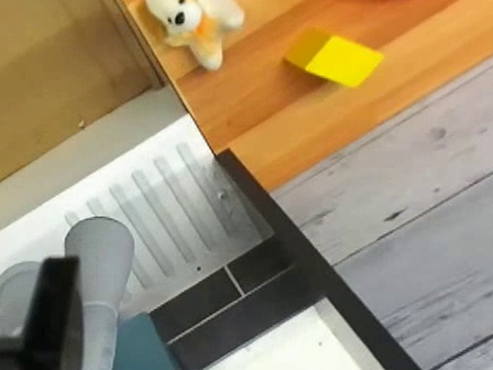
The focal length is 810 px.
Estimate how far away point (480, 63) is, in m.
0.559
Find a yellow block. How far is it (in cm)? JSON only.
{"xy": [335, 58], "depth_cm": 50.1}
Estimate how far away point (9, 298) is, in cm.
55.8
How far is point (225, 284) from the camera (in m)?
0.563
